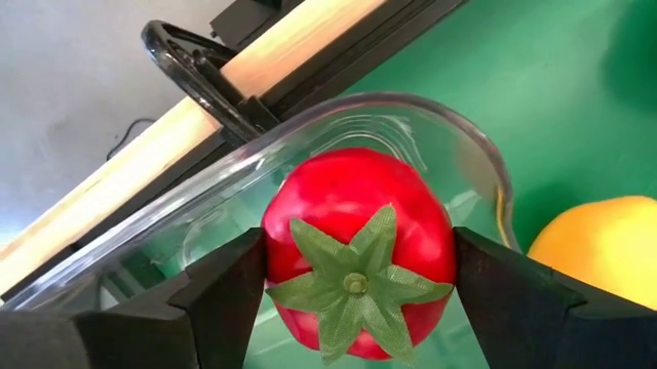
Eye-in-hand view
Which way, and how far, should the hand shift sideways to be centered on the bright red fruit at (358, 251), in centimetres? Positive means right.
-0.3
